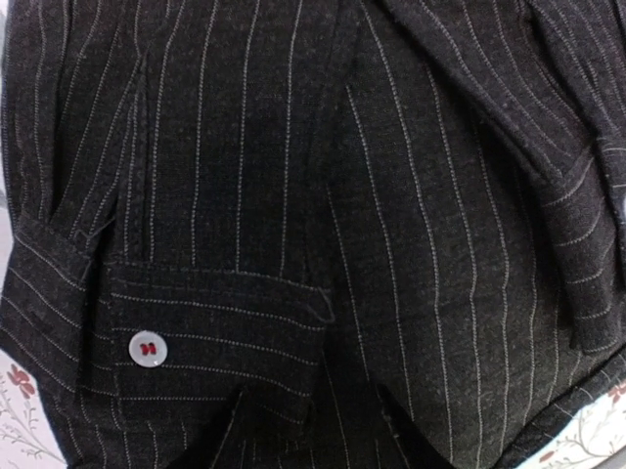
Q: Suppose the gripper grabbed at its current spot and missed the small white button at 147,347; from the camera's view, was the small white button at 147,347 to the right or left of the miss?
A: Left
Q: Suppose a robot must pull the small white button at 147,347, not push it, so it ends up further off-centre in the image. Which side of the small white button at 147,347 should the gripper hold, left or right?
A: Left
